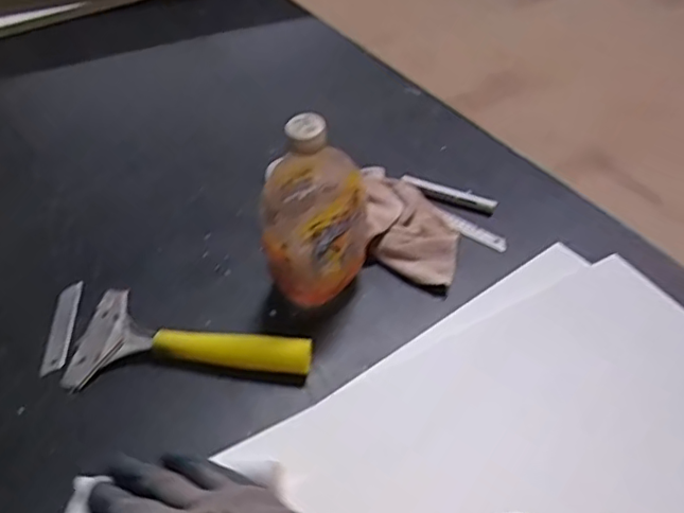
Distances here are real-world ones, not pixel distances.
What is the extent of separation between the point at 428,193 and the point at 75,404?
437mm

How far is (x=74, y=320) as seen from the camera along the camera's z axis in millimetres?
579

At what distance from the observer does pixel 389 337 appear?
597 millimetres

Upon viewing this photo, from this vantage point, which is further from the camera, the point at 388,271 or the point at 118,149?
the point at 118,149

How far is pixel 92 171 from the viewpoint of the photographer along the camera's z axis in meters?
0.736

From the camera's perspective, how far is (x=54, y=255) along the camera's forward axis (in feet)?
2.115

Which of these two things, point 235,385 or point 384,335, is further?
point 384,335

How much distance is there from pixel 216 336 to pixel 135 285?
119mm

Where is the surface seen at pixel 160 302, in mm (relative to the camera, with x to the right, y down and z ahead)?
(-177, 45, 594)

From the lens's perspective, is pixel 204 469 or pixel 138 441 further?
pixel 138 441

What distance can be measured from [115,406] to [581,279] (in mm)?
441

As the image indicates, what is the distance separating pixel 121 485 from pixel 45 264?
0.306 m

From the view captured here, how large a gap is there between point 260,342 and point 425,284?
0.603ft

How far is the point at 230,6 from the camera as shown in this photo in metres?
0.989

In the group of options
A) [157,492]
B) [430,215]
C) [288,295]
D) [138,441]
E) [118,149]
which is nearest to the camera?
[157,492]

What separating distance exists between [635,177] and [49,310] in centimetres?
187.5

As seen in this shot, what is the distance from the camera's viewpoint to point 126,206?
691 millimetres

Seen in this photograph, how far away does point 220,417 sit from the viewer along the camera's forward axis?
519mm

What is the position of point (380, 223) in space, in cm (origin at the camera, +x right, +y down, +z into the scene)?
(3.9, -3.5, 65.0)

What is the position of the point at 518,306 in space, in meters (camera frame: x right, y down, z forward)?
(0.166, 0.048, 0.599)

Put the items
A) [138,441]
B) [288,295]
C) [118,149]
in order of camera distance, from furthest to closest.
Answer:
[118,149] > [288,295] > [138,441]

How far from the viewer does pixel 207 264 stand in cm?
64.2

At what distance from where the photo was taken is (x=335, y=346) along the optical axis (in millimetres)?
586
